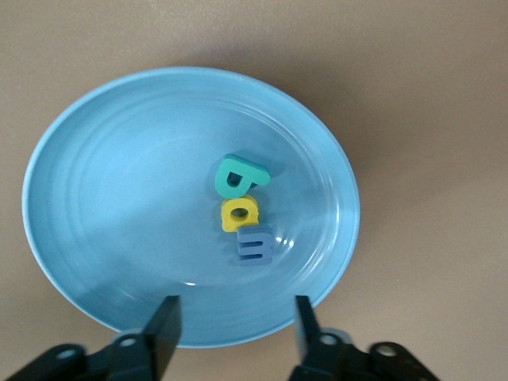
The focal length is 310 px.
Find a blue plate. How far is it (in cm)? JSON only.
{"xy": [119, 198], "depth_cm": 19.3}
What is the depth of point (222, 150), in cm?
18.6
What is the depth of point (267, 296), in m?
0.234
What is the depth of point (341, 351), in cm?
10.8
